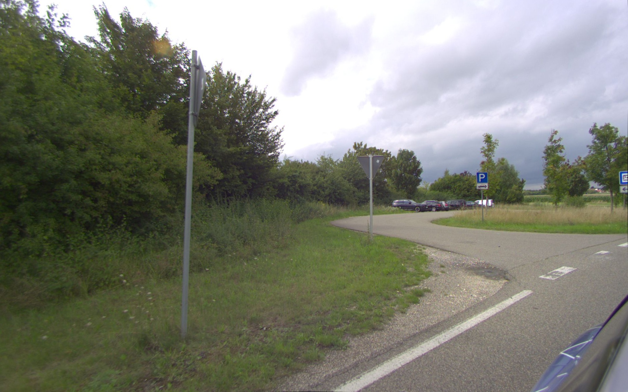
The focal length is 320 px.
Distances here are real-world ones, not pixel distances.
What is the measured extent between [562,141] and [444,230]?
1626cm

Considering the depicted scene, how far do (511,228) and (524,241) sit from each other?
5.90 meters

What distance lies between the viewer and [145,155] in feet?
26.6

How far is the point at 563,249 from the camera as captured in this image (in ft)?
28.6

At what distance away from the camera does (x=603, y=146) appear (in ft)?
88.1

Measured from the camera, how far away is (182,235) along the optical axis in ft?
26.0

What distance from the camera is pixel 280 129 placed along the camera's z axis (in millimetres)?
17288

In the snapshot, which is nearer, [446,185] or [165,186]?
[165,186]

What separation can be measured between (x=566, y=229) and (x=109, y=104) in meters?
18.1

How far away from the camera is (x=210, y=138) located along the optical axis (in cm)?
1517

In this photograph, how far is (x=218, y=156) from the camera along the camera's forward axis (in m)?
14.1

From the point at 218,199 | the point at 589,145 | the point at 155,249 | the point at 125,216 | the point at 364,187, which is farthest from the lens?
the point at 364,187

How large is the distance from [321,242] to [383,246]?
2.26m

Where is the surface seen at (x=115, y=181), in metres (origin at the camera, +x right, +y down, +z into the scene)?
(-4.17, -0.22, 6.97)

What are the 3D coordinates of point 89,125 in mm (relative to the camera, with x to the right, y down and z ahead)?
(-4305, -1251, 6337)

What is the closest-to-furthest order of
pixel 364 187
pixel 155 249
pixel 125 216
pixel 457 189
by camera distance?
pixel 155 249
pixel 125 216
pixel 364 187
pixel 457 189

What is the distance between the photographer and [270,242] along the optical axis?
999 centimetres

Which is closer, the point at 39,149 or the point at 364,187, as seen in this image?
the point at 39,149

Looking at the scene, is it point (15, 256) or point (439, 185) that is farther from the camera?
point (439, 185)

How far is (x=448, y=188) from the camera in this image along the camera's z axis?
71.8m

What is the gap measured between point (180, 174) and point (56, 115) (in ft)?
12.0

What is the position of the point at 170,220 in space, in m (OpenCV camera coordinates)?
(-3.72, 0.74, 8.68)

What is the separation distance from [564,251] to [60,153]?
37.2 feet
